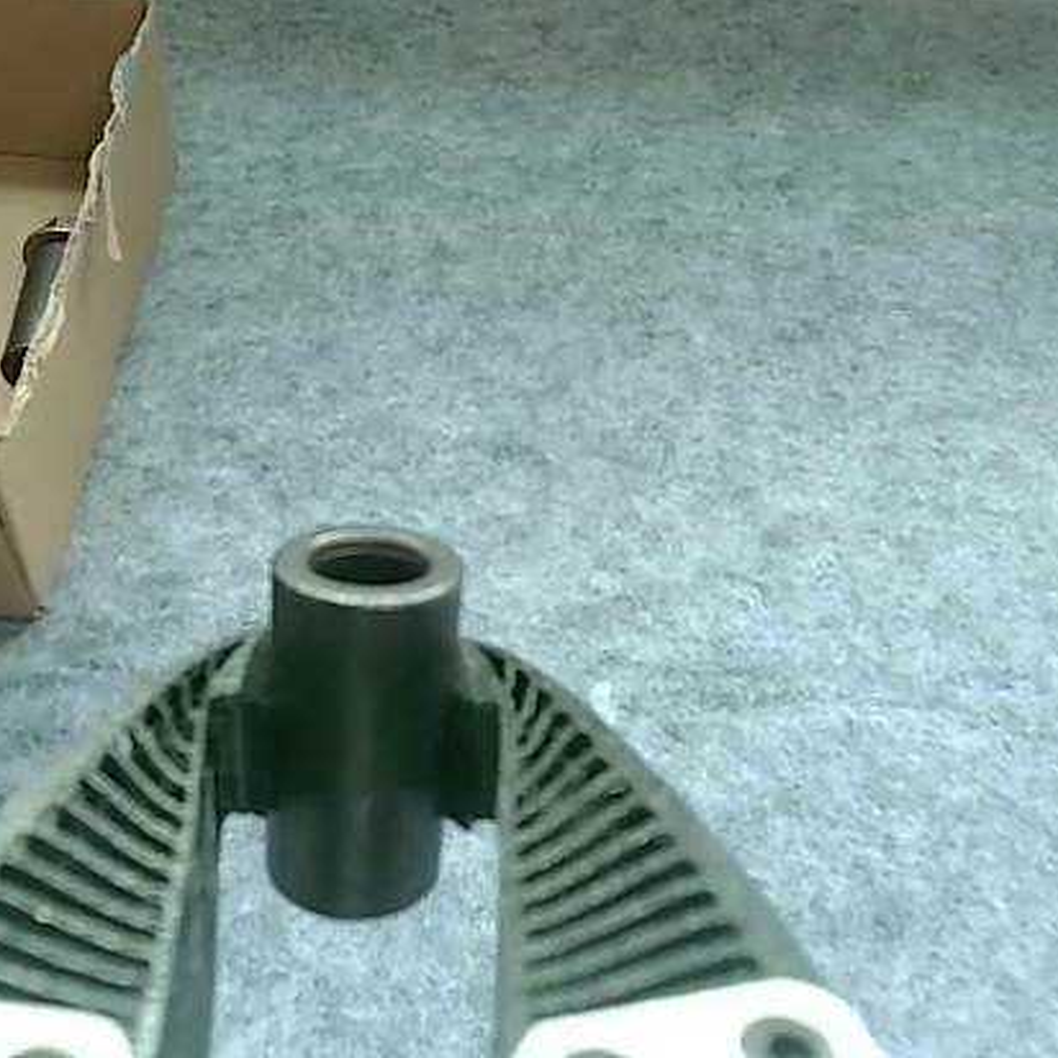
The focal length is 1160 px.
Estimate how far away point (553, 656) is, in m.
0.23
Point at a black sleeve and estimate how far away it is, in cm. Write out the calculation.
Location: (360, 812)
Edges: (354, 527), (354, 918)
Span in pixels = 918 - 527 = 391 px
Physical span ≈ 3.8 cm
Distance = focal length * physical span / span in pixels = 1160 * 3.8 / 391 = 11.3 cm
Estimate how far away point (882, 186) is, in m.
0.33
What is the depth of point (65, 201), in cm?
30.8
